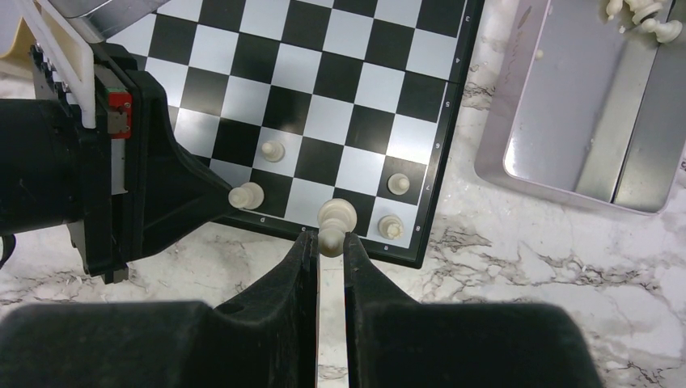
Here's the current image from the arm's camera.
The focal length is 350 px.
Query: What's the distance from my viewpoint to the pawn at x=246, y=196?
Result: Depth: 245 mm.
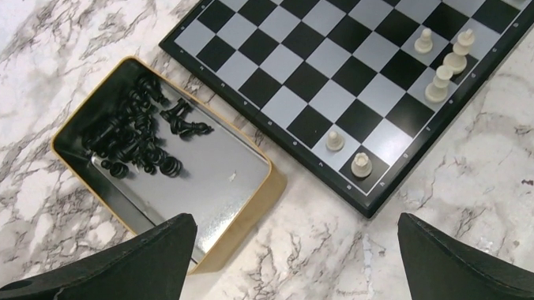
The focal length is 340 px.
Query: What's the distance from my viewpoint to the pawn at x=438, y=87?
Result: Depth: 278 mm.
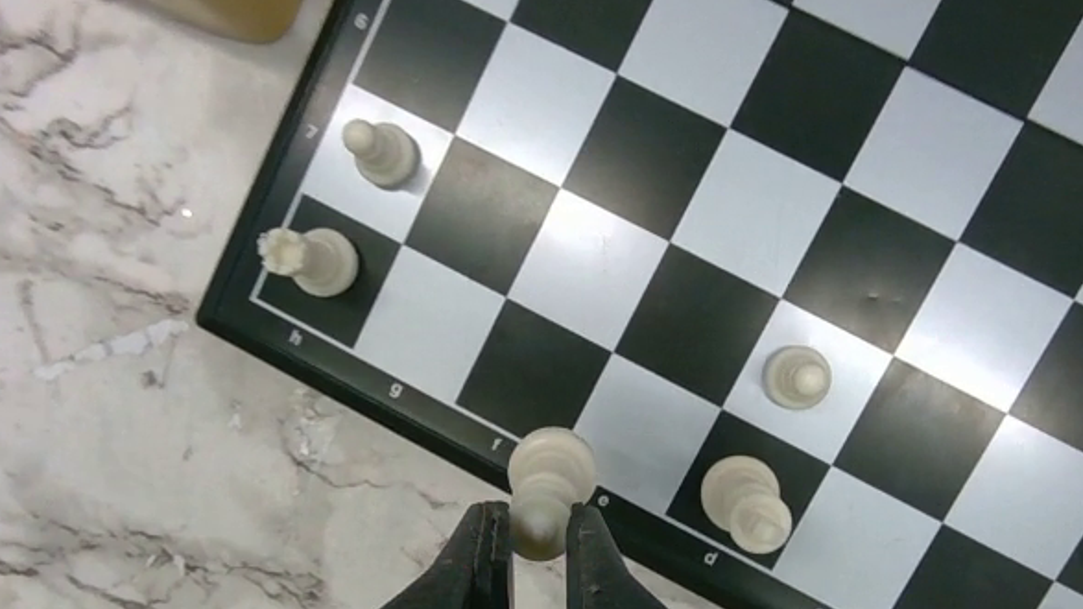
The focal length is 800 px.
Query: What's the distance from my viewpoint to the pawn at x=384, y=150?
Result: Depth: 200 mm.
